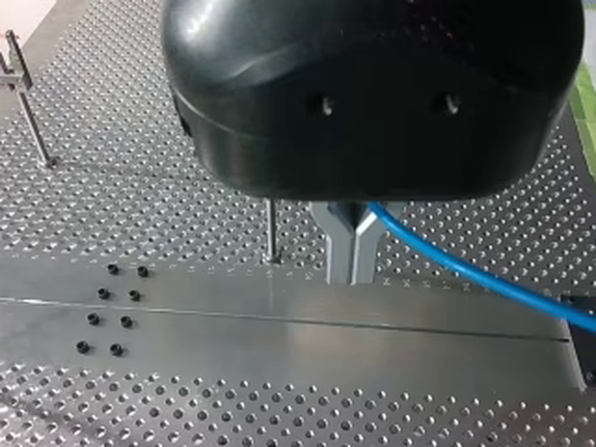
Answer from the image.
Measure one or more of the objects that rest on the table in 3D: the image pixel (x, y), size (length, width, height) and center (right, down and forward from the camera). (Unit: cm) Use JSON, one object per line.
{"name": "thin metal rod", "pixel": [270, 256], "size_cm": [1.6, 1.3, 6.6], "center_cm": [-2.6, 1.1, 56.9]}

